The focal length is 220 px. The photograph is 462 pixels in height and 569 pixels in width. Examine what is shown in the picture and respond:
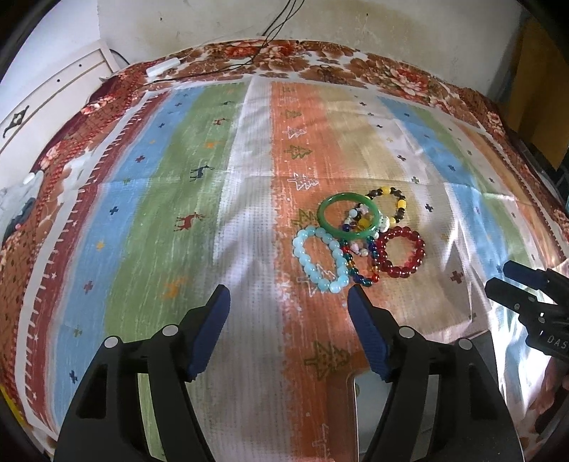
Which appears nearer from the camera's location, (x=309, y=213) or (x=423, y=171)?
(x=309, y=213)

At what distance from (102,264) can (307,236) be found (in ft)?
0.831

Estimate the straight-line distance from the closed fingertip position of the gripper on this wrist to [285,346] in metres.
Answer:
0.076

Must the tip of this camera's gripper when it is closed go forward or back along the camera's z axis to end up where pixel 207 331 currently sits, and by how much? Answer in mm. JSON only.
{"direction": "back", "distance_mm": 47}

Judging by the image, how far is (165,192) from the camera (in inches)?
10.10

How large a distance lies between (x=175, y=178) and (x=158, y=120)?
9.34 inches

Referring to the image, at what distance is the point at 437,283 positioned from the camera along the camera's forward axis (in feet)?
0.705

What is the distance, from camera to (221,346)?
165 mm

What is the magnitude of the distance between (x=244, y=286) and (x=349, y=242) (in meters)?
0.124

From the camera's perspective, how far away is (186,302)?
0.183 m

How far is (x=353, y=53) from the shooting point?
0.623 metres

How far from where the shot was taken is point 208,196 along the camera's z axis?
0.842 feet

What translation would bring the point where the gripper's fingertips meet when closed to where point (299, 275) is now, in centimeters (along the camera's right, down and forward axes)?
(1.1, 0.5, 8.2)

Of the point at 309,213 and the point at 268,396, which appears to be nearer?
the point at 268,396

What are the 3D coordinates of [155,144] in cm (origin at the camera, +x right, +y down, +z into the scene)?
(-24.3, -16.5, 32.0)

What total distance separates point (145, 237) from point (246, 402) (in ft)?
0.674

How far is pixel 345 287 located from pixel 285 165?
7.41 inches

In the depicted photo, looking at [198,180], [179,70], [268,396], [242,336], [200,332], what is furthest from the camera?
[179,70]

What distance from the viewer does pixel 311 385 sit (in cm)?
15.5

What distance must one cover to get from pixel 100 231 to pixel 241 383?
0.857 ft

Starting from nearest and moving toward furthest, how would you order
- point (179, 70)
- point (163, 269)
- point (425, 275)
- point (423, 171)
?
point (163, 269), point (425, 275), point (423, 171), point (179, 70)

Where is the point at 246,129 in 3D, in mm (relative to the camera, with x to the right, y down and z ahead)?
(-75, -186, 351)

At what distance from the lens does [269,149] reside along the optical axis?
32.3 centimetres

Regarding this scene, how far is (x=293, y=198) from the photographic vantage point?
26.9 centimetres

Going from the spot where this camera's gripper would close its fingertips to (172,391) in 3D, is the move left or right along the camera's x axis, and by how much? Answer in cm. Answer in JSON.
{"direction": "left", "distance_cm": 3.4}

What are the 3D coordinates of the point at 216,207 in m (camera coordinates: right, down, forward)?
(-0.085, -0.032, 0.248)

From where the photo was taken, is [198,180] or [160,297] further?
[198,180]
